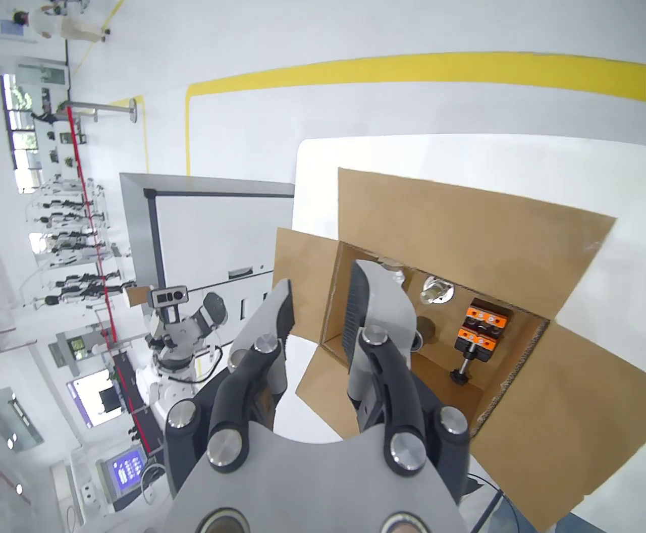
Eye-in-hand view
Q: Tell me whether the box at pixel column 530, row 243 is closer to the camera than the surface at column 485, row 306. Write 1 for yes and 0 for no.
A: 1
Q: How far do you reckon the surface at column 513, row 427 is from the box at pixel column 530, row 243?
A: about 22.4 cm
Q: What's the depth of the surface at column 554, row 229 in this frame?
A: about 21.5 cm
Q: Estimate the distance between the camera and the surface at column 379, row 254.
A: about 38.2 cm
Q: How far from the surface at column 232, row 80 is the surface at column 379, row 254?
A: about 198.7 cm
